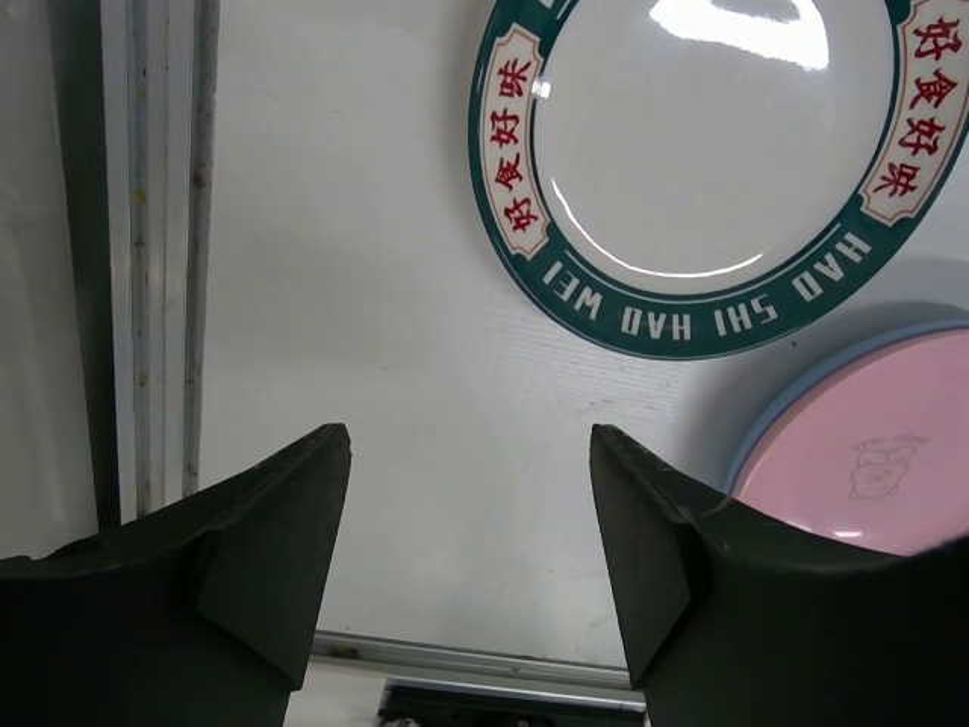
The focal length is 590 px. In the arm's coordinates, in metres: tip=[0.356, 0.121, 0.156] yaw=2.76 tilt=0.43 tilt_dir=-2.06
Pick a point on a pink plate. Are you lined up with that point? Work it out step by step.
Pink plate: pixel (863, 462)
Going straight down, the gripper lands at: (461, 273)
Gap right in the image ~ 0.221 m
Gap up in the image ~ -0.112 m
Image right, in the arm's axes = (cos(yaw), sin(yaw)) = (cos(2.76), sin(2.76)) = (-0.928, 0.372)
Image up, in the arm's axes = (-sin(yaw), cos(yaw)) = (-0.372, -0.928)
Move = gap right * image right + gap up * image up = 0.221 * (-0.928, 0.372) + (-0.112) * (-0.372, -0.928) = (-0.163, 0.186) m
Goal = tip + move = (0.356, 0.121) + (-0.163, 0.186) = (0.193, 0.307) m
Distance to move = sqrt((-0.163)**2 + 0.186**2) = 0.247 m
Lined up (within 0.02 m)? 0.247 >= 0.02, so no
